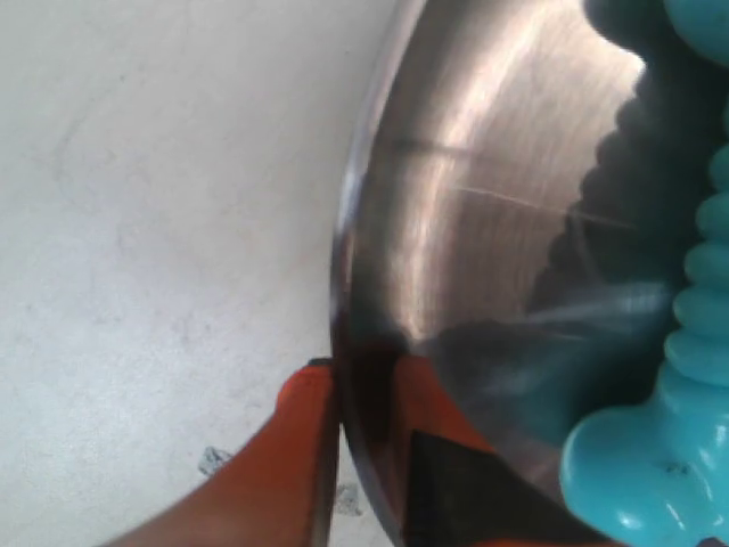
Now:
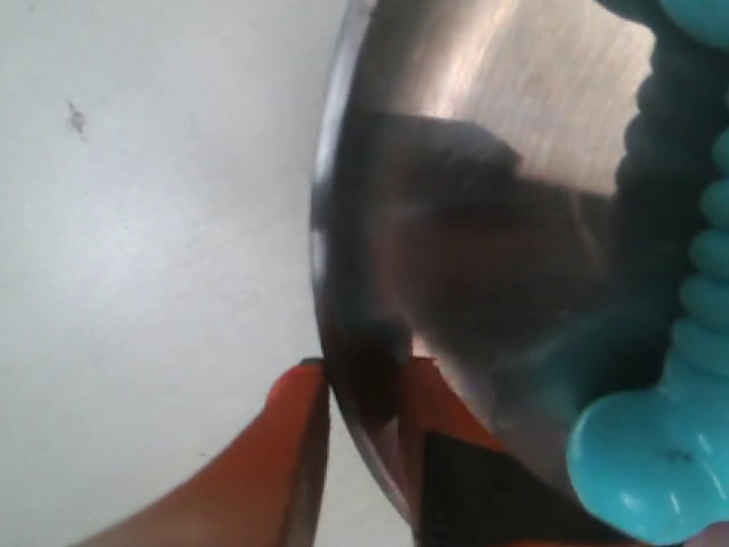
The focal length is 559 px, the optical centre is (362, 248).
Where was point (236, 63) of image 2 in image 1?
out of view
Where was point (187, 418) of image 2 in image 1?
out of view
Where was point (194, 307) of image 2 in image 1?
out of view
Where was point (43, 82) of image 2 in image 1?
out of view
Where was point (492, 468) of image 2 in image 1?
on the gripper
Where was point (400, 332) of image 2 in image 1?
moved
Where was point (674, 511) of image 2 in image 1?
moved
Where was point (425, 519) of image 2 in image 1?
on the gripper
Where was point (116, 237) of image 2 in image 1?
out of view
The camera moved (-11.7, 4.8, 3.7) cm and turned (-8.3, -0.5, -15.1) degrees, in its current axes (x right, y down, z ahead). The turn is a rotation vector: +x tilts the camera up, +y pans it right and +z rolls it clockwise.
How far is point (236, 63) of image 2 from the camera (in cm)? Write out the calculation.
In image 1: out of view, so can't triangulate
Estimated depth ≈ 11.3 cm
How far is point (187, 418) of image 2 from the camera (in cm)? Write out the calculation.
In image 1: out of view, so can't triangulate
Estimated depth ≈ 15.1 cm
